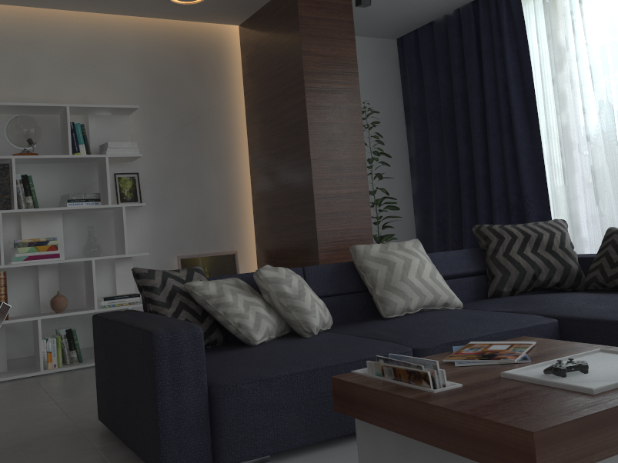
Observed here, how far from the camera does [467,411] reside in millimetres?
1544

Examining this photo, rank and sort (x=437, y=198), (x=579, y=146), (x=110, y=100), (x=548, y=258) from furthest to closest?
(x=437, y=198)
(x=110, y=100)
(x=579, y=146)
(x=548, y=258)

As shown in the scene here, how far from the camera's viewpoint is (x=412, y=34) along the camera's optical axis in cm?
611

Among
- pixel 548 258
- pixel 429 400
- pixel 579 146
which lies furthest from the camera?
pixel 579 146

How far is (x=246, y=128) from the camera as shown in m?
5.57

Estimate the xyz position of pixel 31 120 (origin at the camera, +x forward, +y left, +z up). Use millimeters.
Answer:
(4647, 1880, 756)

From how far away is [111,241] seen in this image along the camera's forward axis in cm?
515

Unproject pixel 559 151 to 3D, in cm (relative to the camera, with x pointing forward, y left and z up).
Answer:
(491, -185, 59)

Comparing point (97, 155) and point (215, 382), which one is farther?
point (97, 155)

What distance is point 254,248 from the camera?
18.7 feet

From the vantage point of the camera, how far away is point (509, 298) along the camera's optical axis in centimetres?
374

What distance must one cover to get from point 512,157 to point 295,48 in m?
1.89

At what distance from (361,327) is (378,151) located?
316cm

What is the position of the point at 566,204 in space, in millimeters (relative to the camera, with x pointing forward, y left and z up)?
(4902, -1882, 193)

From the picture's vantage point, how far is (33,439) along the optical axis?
302 cm

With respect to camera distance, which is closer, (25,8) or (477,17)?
(25,8)

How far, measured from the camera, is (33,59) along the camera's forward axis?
16.2 feet

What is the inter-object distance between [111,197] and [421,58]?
294cm

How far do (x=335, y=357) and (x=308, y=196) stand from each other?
7.44 feet

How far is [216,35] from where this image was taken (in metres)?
5.61

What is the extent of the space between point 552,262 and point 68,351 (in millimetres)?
3230

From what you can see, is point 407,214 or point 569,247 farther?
point 407,214

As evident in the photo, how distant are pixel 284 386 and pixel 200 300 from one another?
0.70m
